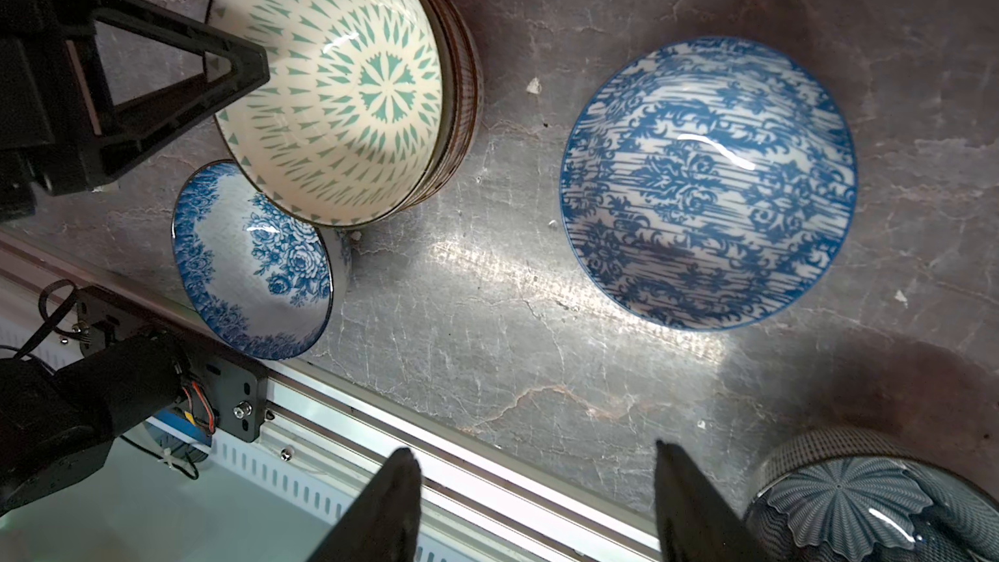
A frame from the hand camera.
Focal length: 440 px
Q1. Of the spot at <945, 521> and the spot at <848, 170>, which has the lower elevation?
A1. spot at <945, 521>

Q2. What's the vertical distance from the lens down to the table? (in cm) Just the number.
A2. 25.3

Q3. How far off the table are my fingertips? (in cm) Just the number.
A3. 17.6

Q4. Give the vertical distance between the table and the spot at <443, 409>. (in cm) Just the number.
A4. 0.0

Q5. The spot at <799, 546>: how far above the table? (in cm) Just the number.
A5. 2.2

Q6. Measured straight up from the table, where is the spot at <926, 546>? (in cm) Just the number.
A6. 2.6

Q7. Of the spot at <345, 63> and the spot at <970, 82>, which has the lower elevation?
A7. spot at <970, 82>

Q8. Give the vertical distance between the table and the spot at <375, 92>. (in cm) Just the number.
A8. 4.2

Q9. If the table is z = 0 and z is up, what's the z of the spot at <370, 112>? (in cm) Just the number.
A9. 4.3

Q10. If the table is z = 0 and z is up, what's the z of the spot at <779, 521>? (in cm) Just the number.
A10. 2.0

